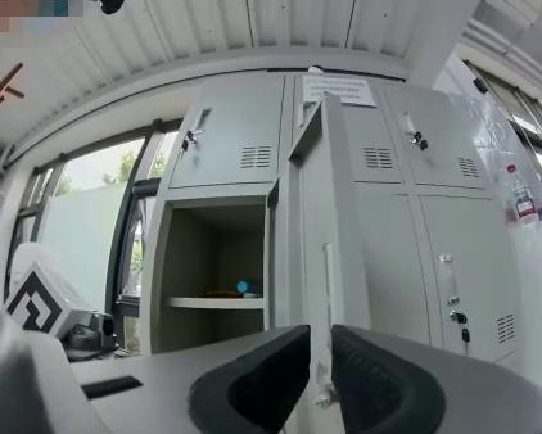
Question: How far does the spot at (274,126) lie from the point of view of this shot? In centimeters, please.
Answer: 48.4cm.

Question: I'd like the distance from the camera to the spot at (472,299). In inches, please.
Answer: 9.7in.

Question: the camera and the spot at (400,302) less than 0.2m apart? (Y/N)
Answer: N.

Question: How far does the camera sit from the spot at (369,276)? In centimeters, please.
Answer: 31.1cm.

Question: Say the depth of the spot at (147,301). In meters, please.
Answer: 0.366m.

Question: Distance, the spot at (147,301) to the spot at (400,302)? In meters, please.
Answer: 0.499m.

